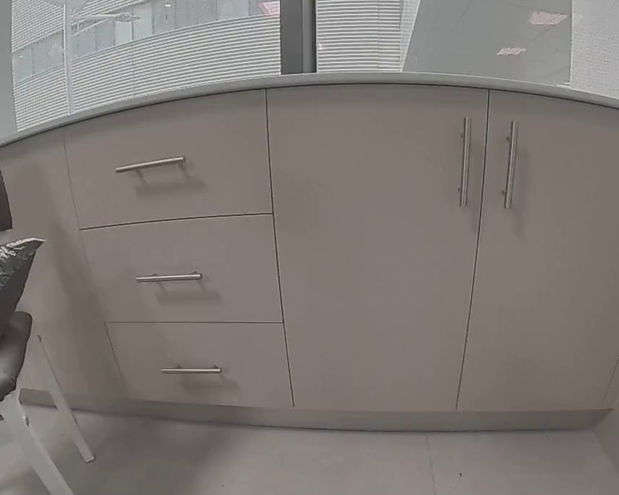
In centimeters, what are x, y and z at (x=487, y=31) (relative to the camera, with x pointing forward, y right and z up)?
(98.9, 48.7, 65.7)

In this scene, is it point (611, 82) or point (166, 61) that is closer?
point (611, 82)

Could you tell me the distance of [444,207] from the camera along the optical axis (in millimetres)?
639

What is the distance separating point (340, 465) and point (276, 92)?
30.69 inches

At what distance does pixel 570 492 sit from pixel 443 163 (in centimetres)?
74.6

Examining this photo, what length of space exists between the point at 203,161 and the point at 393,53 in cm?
68.6

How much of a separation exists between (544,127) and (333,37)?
0.720 m

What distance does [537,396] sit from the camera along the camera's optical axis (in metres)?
0.694

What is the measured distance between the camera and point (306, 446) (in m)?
0.837

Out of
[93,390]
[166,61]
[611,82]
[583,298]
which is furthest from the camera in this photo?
[166,61]

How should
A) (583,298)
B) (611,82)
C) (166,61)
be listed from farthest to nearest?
(166,61), (611,82), (583,298)

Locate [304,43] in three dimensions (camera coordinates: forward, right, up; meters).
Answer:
(1.007, -0.026, 0.558)

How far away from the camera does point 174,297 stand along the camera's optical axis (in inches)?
31.39

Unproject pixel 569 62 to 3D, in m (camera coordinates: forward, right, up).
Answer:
(0.973, 0.759, 0.615)

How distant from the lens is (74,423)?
798mm

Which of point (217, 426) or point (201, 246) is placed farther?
point (217, 426)

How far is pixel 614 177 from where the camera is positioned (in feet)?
1.809

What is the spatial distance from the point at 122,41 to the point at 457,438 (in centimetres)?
157.2

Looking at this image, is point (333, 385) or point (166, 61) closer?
point (333, 385)

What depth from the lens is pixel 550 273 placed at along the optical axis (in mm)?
624

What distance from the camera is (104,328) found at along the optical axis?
85.8 centimetres

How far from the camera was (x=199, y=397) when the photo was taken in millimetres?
865

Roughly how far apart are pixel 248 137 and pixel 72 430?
80.1 centimetres
